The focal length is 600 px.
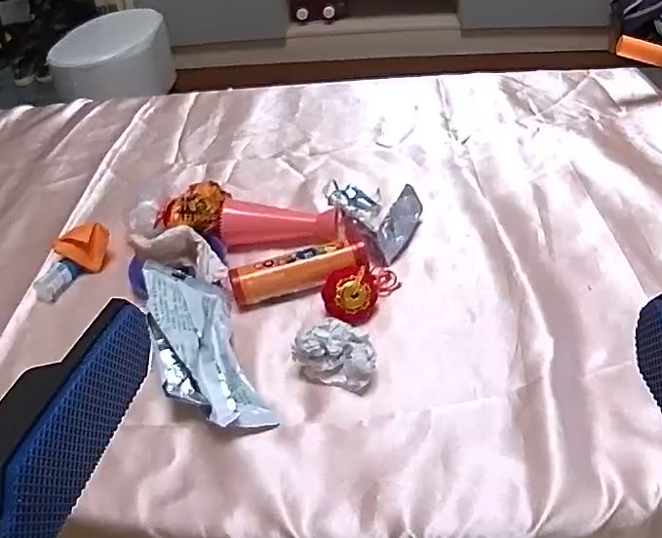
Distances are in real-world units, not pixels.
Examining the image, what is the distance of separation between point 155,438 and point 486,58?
1.541 m

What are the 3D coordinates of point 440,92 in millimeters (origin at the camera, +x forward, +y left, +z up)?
(638, -121, 196)

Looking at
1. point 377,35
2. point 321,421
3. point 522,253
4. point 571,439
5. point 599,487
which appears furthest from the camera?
point 377,35

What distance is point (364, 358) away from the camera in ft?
1.218

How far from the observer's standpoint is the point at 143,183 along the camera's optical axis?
0.560m

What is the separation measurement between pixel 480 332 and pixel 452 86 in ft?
1.188

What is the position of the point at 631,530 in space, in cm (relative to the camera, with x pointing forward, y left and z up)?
(27.6, -15.4, -15.1)

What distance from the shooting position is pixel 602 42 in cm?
154.7

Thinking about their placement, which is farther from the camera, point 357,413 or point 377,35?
point 377,35

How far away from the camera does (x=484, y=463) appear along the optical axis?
0.313 metres

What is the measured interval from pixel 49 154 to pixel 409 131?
403mm

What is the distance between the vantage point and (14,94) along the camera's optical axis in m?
1.779

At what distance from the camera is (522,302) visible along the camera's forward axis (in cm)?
39.5

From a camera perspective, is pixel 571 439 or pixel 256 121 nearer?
pixel 571 439

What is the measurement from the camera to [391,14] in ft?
5.515

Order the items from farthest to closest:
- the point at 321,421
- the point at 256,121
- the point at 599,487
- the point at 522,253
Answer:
the point at 256,121 → the point at 522,253 → the point at 321,421 → the point at 599,487

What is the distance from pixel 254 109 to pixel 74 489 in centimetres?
60.1

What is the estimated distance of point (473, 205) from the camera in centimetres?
48.1

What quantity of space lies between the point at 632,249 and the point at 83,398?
41.8 centimetres

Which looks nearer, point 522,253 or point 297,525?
point 297,525

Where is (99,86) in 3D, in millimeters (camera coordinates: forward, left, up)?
(1312, 562, 411)

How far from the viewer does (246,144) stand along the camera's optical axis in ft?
1.954

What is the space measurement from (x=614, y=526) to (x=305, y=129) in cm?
47.2
